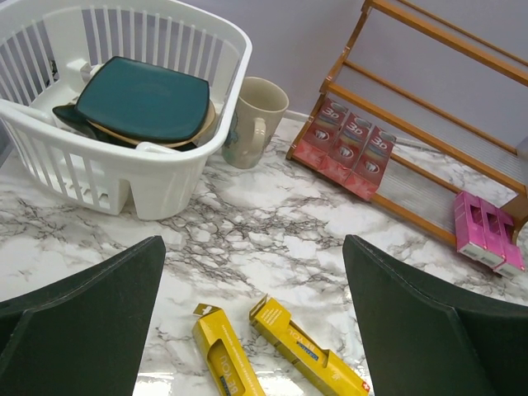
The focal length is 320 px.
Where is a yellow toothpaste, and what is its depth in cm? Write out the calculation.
Pixel: (213, 333)
Edge pixels: (206, 362), (241, 345)
Size in the image = √((241 - 206)² + (362 - 345)²) = 39 px
Real size ≈ 4.6 cm
Distance = focal length · real size / size in the image = 320 · 4.6 / 39 = 37.7 cm
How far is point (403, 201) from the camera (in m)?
0.679
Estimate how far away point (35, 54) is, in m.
0.492
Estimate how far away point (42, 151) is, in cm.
36.3
